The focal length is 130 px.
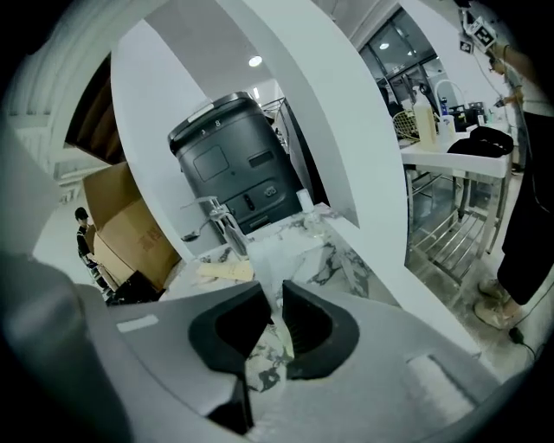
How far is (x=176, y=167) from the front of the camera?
29.06 inches

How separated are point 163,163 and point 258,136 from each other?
0.63 metres

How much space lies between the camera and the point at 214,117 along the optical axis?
18.43 inches

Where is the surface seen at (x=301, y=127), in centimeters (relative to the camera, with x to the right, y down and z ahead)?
(9.4, -35.3, 44.1)

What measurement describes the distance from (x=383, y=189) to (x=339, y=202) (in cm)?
15.3

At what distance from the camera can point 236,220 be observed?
2.079ft

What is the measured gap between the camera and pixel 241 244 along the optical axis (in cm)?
28.1

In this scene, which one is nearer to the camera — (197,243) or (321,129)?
(321,129)

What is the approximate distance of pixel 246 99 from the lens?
0.45m

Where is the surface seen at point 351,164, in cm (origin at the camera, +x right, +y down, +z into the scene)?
(18.7, -13.7, 29.2)

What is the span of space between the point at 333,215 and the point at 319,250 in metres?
0.07

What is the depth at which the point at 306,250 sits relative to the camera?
25.3 cm

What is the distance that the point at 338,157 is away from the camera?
0.30 m

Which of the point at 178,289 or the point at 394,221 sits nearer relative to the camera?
the point at 178,289

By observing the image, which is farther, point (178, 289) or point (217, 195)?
point (217, 195)

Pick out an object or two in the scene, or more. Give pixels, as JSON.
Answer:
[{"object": "pale translucent cup", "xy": [261, 260]}]

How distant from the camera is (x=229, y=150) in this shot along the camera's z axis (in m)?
0.53

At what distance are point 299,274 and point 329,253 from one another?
7.9cm
